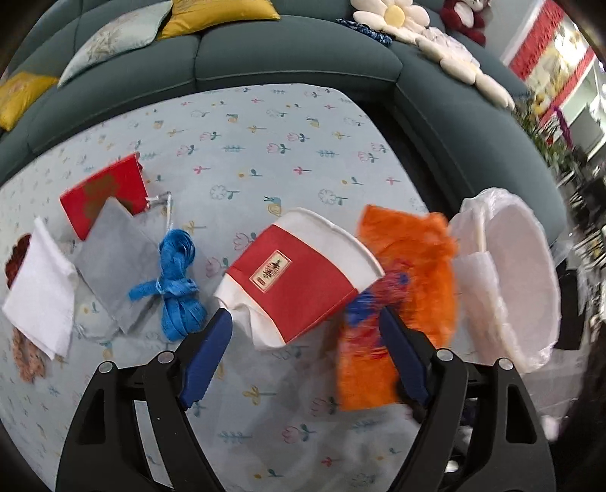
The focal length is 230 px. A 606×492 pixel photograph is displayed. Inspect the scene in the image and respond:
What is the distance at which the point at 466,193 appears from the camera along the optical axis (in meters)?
0.50

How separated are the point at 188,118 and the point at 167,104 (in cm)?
6.2

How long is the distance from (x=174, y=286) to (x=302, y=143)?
187 millimetres

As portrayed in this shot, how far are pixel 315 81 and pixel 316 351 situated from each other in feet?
2.46

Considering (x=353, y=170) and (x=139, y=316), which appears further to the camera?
(x=353, y=170)

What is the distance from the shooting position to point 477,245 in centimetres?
18.7

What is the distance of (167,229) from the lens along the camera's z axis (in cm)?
17.1

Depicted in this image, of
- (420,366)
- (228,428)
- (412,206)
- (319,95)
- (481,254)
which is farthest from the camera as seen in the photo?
(319,95)

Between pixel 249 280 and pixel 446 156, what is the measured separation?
0.66 meters

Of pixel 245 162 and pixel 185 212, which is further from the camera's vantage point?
pixel 245 162

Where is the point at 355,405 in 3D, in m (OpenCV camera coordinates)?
(0.031, 0.098, 0.116)

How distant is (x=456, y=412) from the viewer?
0.04 meters

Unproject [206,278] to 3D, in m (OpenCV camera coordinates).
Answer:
(-0.072, 0.025, 0.163)

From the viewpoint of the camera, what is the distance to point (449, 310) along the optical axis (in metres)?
0.13

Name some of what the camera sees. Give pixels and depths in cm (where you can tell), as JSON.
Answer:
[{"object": "red box", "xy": [106, 193], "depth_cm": 14.3}, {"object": "teal sofa", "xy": [295, 53], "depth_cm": 51.0}, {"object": "red-and-white paper cup", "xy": [299, 280], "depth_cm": 13.1}, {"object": "grey cloth", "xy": [114, 261], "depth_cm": 14.7}, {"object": "white cloth", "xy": [38, 295]}]

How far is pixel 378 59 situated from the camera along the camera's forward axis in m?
0.58

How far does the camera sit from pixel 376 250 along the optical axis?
169mm

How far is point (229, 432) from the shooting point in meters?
0.12
